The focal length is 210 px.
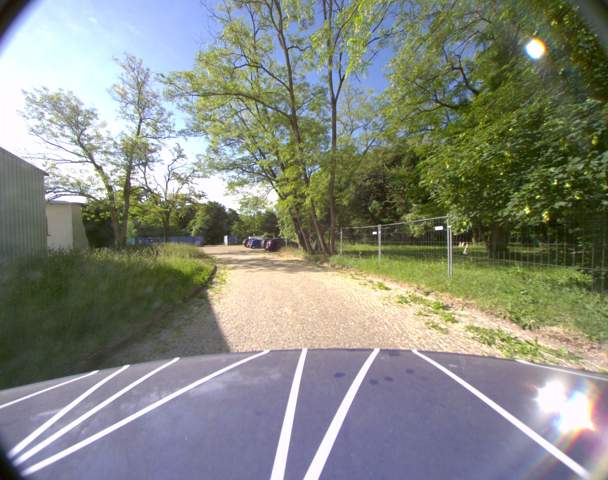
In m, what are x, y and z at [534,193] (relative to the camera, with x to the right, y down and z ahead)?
(3.35, -0.72, 3.12)

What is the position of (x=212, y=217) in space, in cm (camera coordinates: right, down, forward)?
(-2776, -733, 6376)

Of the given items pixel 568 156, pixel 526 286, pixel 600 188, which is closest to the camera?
pixel 600 188

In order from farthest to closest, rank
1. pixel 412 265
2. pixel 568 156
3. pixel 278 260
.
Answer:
pixel 278 260 > pixel 412 265 > pixel 568 156

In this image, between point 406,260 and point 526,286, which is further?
point 406,260

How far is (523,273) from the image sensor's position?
7.41 meters

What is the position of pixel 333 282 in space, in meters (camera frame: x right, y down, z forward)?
(1.03, 1.48, 7.92)

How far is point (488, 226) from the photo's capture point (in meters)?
4.06

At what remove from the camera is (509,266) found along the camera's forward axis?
885cm

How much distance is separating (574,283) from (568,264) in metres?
2.09

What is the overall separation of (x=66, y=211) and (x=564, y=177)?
25555 millimetres

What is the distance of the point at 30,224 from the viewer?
8027 mm

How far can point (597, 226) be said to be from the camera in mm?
3977

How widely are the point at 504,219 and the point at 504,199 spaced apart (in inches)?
13.1

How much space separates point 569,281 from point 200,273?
42.5 feet

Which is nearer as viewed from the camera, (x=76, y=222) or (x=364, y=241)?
(x=76, y=222)

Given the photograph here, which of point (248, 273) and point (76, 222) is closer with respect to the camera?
point (248, 273)

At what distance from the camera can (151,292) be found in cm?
538

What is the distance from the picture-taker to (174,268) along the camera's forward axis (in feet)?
27.2

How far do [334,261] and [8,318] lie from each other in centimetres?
1066

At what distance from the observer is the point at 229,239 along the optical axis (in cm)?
5381

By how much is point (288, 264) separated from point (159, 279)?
8523 mm

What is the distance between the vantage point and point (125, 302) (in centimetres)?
421
